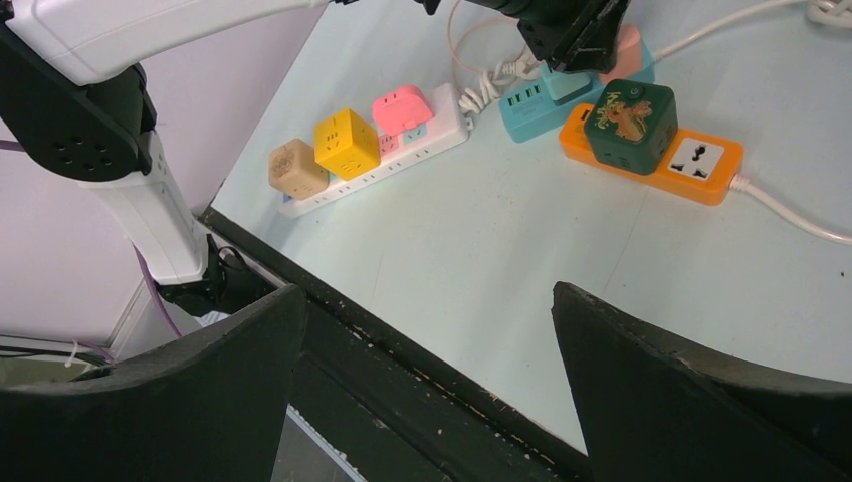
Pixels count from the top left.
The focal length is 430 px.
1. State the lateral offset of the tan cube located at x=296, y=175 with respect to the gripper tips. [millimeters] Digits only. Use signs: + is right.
-170
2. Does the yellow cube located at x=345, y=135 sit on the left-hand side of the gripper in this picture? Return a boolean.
True
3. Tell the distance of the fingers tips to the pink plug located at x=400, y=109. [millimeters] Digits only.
409
